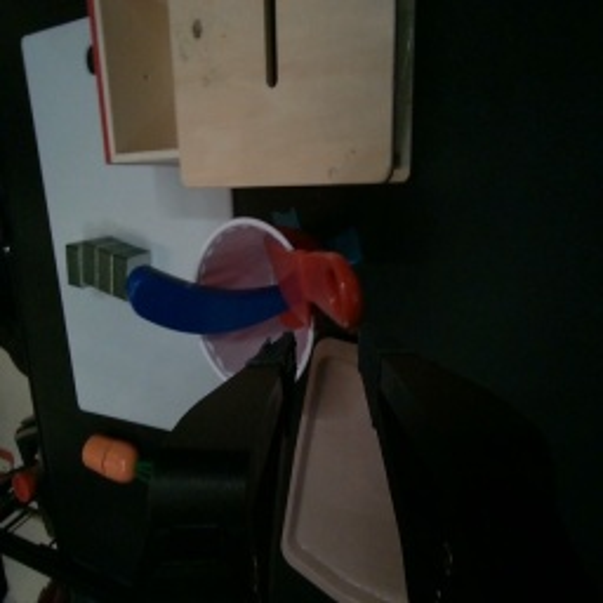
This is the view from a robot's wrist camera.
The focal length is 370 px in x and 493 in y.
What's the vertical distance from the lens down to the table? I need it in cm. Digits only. 33.6
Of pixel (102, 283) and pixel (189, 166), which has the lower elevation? pixel (102, 283)
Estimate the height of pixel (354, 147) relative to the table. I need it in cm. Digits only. 11.2
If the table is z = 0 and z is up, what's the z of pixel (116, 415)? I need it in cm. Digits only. 0.0
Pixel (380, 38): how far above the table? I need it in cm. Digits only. 11.2
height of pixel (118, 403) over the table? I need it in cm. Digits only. 0.0
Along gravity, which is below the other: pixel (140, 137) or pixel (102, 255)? pixel (102, 255)
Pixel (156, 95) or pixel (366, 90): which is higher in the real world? pixel (366, 90)
